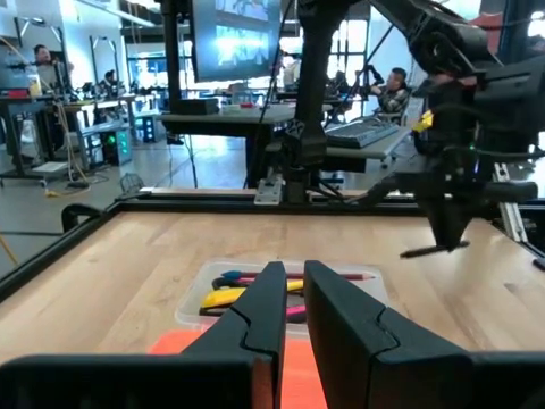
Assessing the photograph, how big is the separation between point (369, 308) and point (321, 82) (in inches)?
23.64

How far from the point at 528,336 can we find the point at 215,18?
1.185 metres

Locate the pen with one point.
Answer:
[434, 249]

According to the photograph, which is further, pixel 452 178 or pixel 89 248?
pixel 89 248

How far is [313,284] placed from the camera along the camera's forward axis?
3.60 inches

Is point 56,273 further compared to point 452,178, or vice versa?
point 56,273

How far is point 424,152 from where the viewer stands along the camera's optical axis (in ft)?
1.498

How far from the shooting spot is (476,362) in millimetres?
36

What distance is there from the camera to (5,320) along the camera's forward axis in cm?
40.6

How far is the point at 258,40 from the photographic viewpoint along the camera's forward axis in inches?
59.09

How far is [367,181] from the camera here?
106.3cm

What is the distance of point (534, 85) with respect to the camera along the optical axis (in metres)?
0.369

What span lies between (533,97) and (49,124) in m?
4.678

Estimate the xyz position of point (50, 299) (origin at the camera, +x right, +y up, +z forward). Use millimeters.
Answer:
(-281, -120, 450)

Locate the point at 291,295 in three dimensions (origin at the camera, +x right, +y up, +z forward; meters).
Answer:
(0.022, -0.111, 0.448)

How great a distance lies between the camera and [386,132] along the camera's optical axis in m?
1.281

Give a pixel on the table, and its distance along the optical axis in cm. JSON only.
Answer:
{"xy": [382, 147], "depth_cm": 110.0}

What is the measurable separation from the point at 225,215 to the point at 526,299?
503 millimetres

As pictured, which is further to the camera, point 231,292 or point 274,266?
point 231,292
